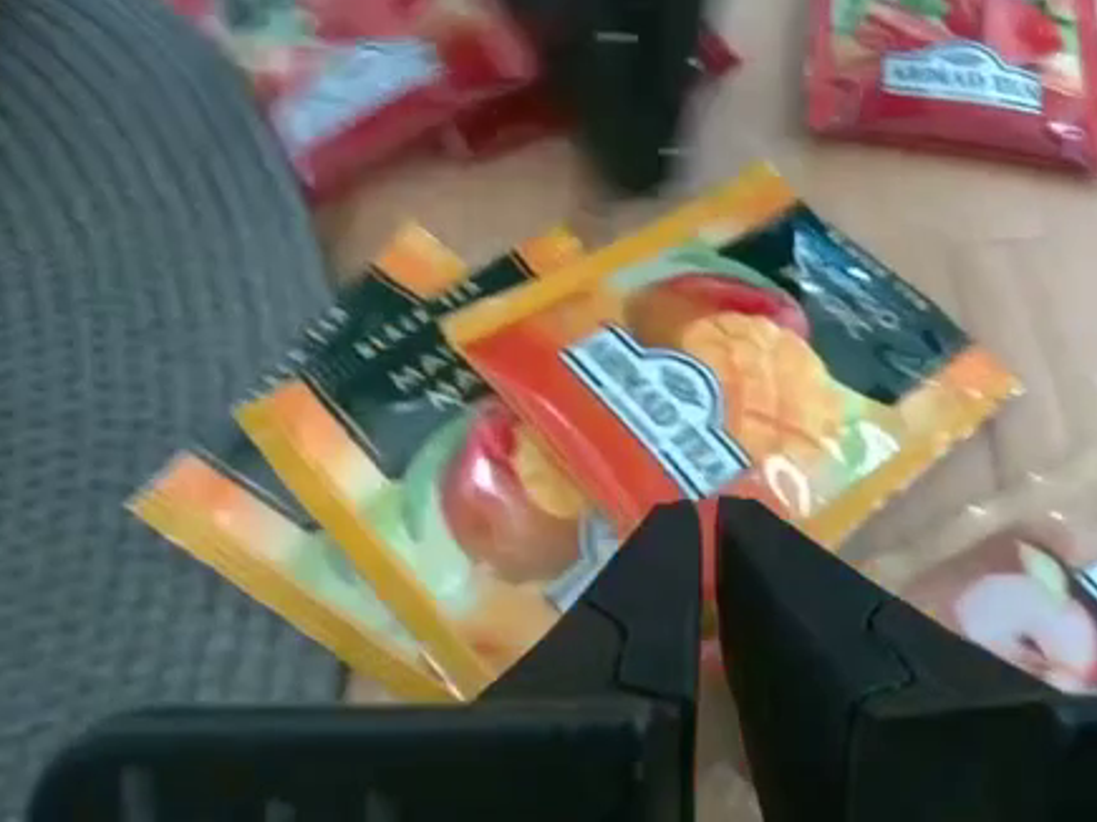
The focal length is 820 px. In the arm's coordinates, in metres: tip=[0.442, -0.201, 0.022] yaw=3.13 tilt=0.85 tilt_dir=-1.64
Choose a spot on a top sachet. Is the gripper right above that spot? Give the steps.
Top sachet: at (745, 394)
Going straight down, the gripper lands at: (681, 563)
Error right in the image: about 0.010 m
Error up in the image: about 0.025 m
Image right, in the arm's axes = (cos(yaw), sin(yaw)) = (cos(3.13), sin(3.13)) = (-1.000, 0.012)
Image up, in the arm's axes = (-sin(yaw), cos(yaw)) = (-0.012, -1.000)
Move = error right * image right + error up * image up = 0.010 * (-1.000, 0.012) + 0.025 * (-0.012, -1.000) = (-0.010, -0.025) m
Target = tip + move = (0.442, -0.201) + (-0.010, -0.025) = (0.432, -0.226) m
Distance to move = sqrt((-0.010)^2 + (-0.025)^2) = 0.027 m
Lined up (within 0.02 m)? 0.027 >= 0.02, so no
